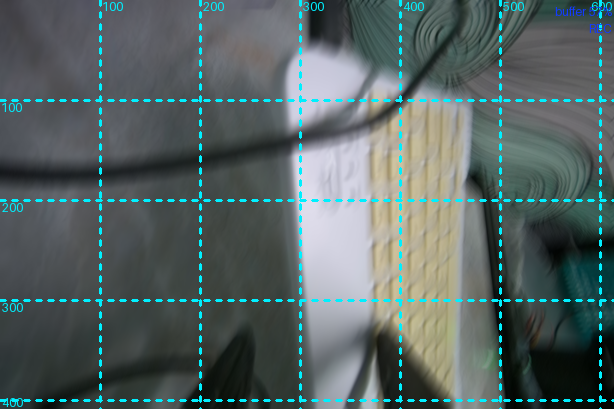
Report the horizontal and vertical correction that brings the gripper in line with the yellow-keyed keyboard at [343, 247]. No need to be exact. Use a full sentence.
For a straight-on approach to the yellow-keyed keyboard at [343, 247], shift the end effector 1 cm right and 4 cm up.
